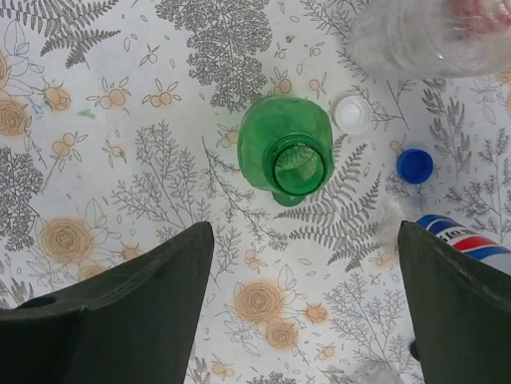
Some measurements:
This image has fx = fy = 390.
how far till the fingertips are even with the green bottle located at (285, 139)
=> ~4.9 centimeters
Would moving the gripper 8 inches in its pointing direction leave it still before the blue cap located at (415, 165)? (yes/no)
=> no
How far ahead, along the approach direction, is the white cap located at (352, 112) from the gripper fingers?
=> ~17.5 centimeters
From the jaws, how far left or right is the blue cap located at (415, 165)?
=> 9.3 centimeters to the right
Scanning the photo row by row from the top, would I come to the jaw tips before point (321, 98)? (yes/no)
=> no
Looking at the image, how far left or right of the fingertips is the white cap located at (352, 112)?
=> 3.7 centimeters to the right
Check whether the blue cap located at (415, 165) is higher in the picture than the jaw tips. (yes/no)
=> yes
